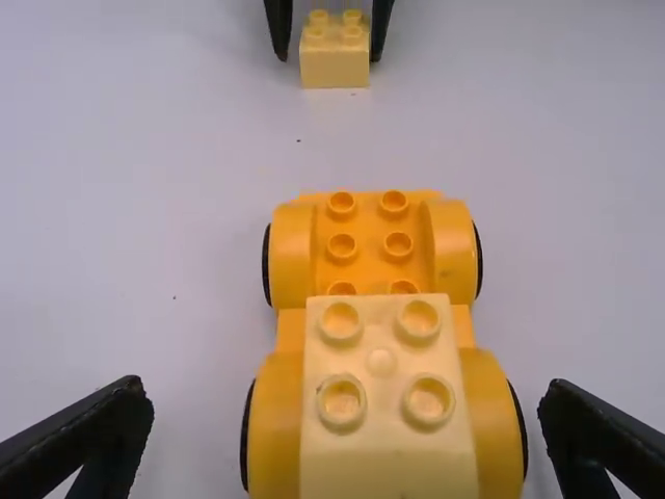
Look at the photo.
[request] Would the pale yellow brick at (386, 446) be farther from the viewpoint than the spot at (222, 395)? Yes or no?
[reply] No
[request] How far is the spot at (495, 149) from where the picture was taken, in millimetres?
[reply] 170 mm
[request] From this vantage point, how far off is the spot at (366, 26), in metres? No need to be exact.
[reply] 0.19 m
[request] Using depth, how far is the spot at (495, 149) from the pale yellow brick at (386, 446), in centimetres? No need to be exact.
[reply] 14 cm
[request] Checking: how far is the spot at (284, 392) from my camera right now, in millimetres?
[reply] 83 mm
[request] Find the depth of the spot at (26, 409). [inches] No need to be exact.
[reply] 5 in
